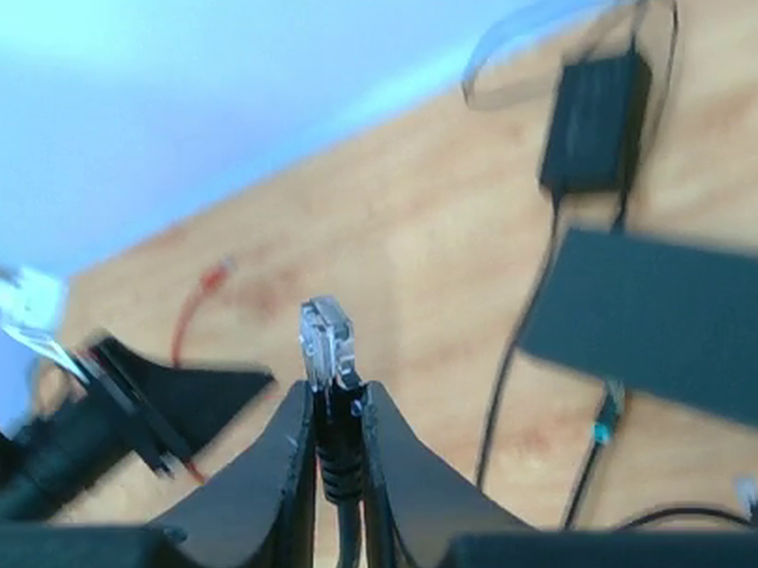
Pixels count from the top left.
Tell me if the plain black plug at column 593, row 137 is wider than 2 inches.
Yes

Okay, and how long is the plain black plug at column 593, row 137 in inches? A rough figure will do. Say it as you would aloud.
Four inches

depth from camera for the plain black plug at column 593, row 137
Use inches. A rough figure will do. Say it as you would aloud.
Twenty inches

